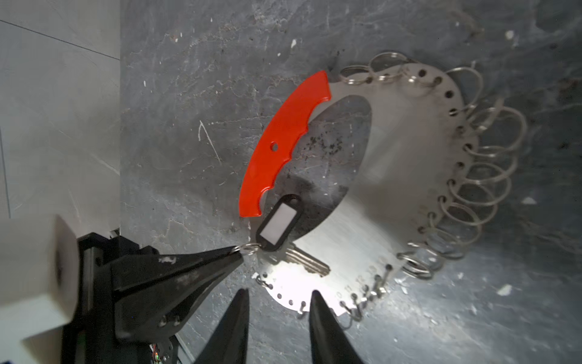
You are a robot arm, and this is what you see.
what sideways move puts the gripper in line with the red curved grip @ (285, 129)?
0.003 m right
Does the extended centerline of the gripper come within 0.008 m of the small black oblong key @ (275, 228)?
nope
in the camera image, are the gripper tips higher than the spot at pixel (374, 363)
yep
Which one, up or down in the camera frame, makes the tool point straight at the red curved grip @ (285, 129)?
up
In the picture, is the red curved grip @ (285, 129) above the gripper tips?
yep
